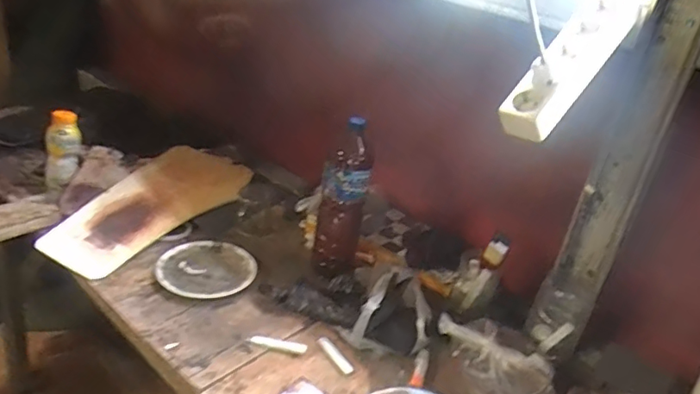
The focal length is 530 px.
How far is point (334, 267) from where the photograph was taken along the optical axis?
100.1 centimetres

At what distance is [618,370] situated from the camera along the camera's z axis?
0.81 meters

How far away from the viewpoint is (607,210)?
83.8 cm

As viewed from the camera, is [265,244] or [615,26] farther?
[265,244]

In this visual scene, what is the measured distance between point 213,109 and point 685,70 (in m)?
1.16

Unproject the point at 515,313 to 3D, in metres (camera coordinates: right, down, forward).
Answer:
(0.307, 0.216, 0.982)

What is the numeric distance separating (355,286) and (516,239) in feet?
1.14

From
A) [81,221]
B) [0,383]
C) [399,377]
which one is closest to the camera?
[399,377]

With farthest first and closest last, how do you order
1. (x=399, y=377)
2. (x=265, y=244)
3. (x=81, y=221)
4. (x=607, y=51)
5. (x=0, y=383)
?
(x=0, y=383) → (x=265, y=244) → (x=81, y=221) → (x=399, y=377) → (x=607, y=51)

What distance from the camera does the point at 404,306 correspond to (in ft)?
2.97

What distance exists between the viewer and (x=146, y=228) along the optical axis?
1019 millimetres

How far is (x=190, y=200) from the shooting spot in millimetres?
1115

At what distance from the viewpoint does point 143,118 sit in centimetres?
137.1

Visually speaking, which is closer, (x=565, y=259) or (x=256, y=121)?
(x=565, y=259)

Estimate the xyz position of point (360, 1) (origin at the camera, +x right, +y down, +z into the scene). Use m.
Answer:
(0.026, -0.474, 1.278)

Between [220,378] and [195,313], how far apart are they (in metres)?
0.14

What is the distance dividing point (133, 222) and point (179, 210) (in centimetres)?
9.8

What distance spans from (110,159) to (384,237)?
0.61m

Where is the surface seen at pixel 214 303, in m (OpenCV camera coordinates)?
(-0.231, 0.180, 0.893)

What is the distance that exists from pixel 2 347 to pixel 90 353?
0.26m

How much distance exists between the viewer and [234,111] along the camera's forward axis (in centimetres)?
154.1

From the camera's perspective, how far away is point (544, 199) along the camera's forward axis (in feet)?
3.33
